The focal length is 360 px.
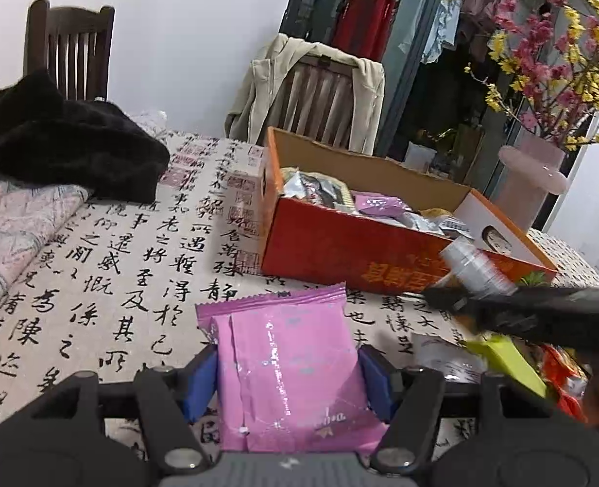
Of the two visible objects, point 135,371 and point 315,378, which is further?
point 135,371

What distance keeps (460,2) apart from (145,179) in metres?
2.765

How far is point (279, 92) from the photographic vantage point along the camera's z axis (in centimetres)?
125.2

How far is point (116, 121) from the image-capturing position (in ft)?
1.276

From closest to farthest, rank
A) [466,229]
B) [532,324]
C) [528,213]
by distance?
[532,324], [466,229], [528,213]

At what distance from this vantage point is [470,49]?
8.939ft

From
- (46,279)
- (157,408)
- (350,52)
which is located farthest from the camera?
(350,52)

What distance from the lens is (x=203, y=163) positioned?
473 mm

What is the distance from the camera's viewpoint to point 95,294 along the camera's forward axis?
0.718 ft

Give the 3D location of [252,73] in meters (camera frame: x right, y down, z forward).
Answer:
(-0.167, -0.618, 1.209)

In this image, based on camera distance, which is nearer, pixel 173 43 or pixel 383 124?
pixel 173 43

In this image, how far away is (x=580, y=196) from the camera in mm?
2232

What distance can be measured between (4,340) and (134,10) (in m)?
1.723

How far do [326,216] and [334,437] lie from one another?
17.9 centimetres

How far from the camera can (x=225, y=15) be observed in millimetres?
1499

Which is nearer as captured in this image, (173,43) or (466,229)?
(466,229)

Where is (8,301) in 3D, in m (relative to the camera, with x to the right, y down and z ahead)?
(-0.195, 0.036, 0.184)

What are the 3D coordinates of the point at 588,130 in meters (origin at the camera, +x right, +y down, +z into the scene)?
(2.234, -0.909, 2.040)

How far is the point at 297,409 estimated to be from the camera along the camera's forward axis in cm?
12.0

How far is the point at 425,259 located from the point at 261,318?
197 millimetres

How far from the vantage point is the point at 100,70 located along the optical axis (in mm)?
876

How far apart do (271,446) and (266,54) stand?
1314mm

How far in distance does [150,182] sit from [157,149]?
0.222 ft
